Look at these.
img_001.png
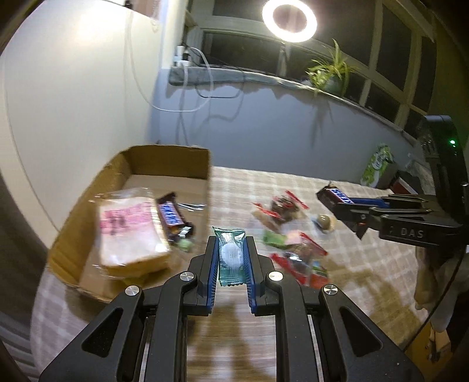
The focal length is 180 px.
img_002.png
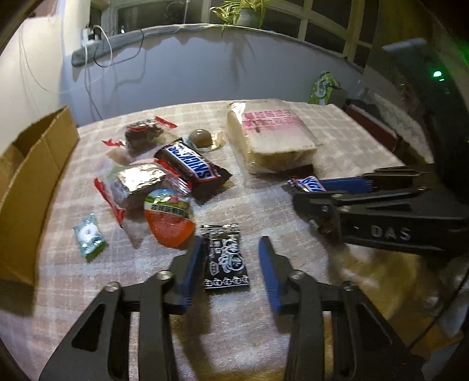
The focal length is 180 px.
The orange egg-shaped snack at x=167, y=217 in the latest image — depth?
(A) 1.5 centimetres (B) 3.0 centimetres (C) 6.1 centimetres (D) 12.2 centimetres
(D) 12.2 centimetres
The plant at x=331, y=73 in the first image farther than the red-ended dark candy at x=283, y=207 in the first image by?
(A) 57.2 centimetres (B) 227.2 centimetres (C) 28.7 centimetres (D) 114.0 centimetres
(C) 28.7 centimetres
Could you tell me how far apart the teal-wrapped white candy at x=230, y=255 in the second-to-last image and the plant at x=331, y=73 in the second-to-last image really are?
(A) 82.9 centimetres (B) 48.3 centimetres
(A) 82.9 centimetres
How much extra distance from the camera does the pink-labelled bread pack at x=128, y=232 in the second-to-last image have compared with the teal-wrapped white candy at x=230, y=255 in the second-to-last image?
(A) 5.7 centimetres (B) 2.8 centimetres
(A) 5.7 centimetres
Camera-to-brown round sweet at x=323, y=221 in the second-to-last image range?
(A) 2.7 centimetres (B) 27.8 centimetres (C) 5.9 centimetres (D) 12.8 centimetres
(B) 27.8 centimetres
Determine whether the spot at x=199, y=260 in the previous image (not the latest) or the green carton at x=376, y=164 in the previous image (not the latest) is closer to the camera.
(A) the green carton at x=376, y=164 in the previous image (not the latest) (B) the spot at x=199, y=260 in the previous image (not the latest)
(B) the spot at x=199, y=260 in the previous image (not the latest)
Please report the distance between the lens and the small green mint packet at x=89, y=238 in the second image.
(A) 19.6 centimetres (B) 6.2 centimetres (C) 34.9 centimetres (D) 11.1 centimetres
(D) 11.1 centimetres
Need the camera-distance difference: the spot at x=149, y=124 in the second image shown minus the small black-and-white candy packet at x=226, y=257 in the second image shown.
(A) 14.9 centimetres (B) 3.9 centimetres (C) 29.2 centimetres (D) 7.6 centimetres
(D) 7.6 centimetres
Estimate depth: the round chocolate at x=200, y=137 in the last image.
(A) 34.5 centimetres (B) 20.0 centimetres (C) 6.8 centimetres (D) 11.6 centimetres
(B) 20.0 centimetres
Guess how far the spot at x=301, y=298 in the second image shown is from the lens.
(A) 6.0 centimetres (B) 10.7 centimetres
(A) 6.0 centimetres
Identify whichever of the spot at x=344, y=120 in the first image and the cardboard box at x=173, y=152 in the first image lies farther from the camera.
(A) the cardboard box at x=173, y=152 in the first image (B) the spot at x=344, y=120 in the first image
(B) the spot at x=344, y=120 in the first image
